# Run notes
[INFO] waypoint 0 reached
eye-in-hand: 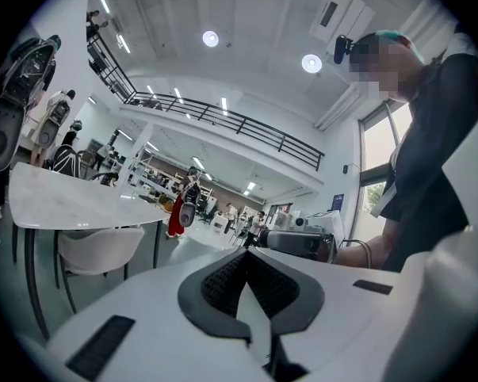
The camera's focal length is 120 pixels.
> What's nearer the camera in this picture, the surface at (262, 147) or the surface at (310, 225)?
The surface at (310, 225)
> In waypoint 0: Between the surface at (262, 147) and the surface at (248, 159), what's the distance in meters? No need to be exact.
0.5 m
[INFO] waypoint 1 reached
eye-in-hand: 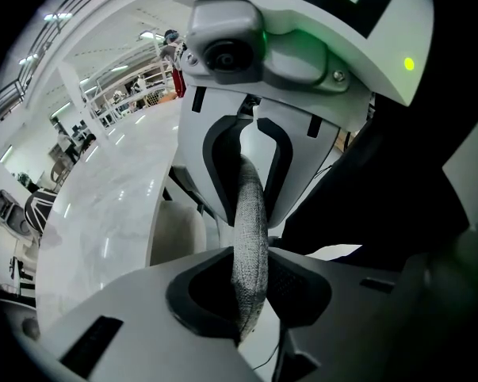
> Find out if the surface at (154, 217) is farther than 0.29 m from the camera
Nope
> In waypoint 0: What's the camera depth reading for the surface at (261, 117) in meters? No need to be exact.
3.5 m
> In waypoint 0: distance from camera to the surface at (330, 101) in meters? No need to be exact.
2.7 m
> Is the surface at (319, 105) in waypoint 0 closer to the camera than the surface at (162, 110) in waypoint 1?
Nope
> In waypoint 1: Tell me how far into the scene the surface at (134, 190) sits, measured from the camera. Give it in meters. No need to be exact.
0.2 m
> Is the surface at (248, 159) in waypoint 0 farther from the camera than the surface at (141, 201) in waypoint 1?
Yep
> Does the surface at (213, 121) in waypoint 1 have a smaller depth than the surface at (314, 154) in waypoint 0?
Yep
